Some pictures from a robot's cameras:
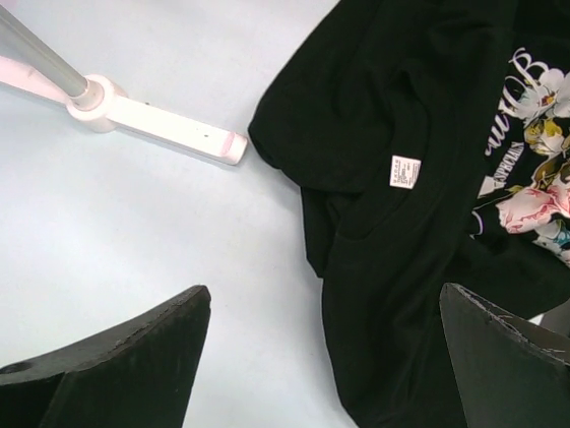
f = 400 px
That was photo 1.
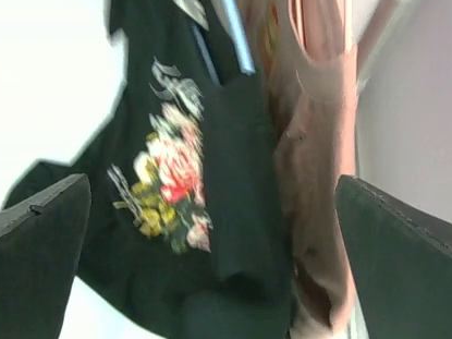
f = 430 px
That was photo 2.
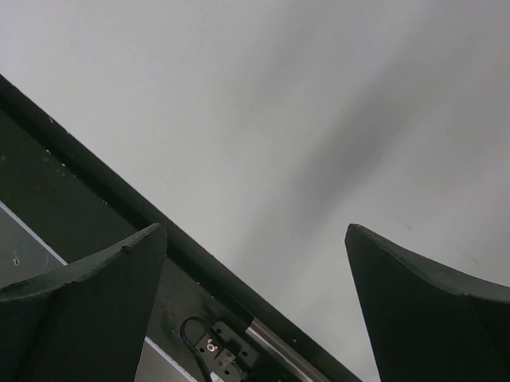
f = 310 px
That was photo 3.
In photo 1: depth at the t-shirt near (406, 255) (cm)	34
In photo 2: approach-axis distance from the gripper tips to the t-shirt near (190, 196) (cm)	20
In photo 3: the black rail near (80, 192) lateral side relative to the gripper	left
